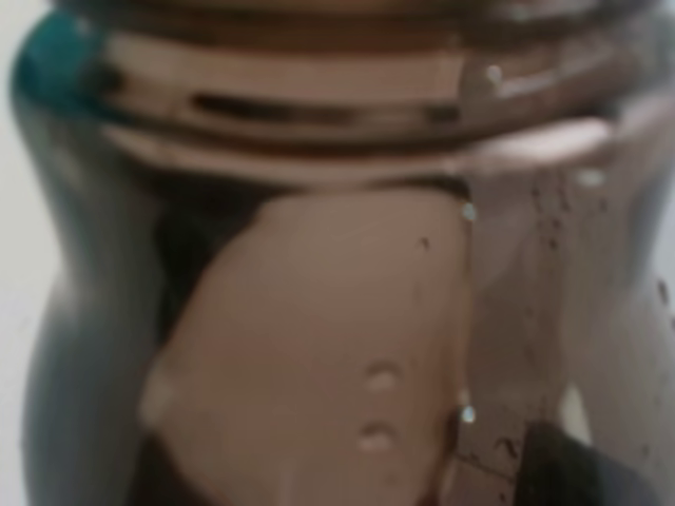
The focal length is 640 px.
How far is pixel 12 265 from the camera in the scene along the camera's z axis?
20.7 centimetres

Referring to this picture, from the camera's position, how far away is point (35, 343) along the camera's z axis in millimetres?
219

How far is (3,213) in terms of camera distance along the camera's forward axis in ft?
0.672

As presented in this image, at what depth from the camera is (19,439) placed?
0.217 m

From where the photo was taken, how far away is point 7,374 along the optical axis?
0.213 meters

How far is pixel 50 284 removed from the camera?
0.725ft
